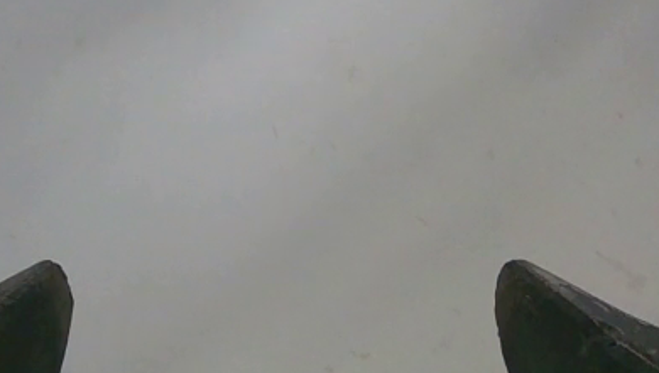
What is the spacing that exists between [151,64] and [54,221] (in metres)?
0.079

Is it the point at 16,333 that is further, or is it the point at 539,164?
the point at 539,164

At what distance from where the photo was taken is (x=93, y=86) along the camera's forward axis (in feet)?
1.010

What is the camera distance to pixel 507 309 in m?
0.144

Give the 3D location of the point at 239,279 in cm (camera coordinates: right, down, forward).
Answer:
(-3.9, 3.9, 30.5)

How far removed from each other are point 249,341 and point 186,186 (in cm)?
7.1

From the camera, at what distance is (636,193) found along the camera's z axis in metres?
0.319

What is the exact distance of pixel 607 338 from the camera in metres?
0.101

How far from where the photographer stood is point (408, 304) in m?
0.309

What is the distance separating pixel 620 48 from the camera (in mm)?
325

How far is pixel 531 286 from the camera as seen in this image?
0.131 meters

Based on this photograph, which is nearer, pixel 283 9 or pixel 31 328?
pixel 31 328

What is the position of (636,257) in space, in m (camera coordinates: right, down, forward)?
(0.130, 0.030, 0.317)

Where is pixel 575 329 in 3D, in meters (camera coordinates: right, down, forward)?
(0.036, 0.021, 0.111)

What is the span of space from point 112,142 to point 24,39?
60mm

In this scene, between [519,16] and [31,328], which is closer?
[31,328]

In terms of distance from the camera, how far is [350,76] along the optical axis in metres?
0.316

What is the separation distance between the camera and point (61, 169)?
0.304 metres

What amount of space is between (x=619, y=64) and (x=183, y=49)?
189 mm

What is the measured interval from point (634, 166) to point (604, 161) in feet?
0.044
